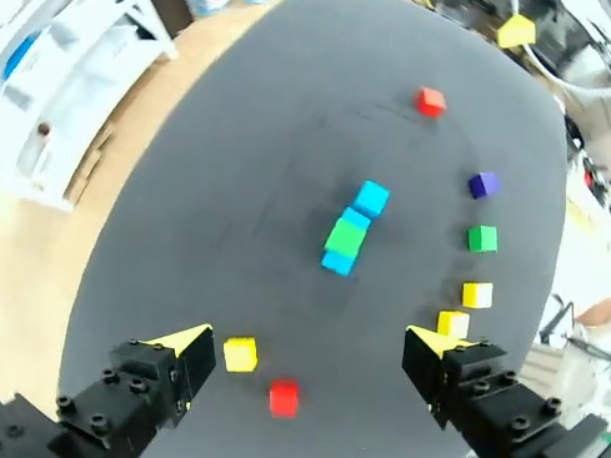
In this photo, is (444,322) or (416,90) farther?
(416,90)

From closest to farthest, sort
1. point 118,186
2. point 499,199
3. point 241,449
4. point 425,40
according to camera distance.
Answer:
1. point 241,449
2. point 499,199
3. point 425,40
4. point 118,186

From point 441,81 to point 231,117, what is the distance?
351 mm

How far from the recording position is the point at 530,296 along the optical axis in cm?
29.0

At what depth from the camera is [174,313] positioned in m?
0.293

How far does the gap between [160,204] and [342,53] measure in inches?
14.51

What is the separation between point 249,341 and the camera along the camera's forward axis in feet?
0.913

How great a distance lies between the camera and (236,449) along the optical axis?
0.842 ft

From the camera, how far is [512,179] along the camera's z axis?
324 mm

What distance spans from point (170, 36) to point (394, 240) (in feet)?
6.194

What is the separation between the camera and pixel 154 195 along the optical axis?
0.320 meters

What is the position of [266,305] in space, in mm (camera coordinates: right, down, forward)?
(-45, 89, 296)

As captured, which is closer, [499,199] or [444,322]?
[444,322]

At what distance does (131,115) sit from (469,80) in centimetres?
158.8

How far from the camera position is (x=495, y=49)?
1.268ft

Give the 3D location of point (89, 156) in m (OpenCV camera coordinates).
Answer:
(-1.216, -0.415, 1.067)

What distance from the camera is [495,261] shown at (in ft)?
0.988

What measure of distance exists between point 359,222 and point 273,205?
0.106 metres

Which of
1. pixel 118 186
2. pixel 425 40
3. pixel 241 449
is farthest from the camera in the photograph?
pixel 118 186

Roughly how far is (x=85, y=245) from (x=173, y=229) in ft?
4.175

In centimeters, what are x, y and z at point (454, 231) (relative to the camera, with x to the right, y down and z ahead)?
(19.7, 0.3, 30.9)

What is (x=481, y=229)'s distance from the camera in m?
0.280

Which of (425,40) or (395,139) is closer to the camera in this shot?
(395,139)
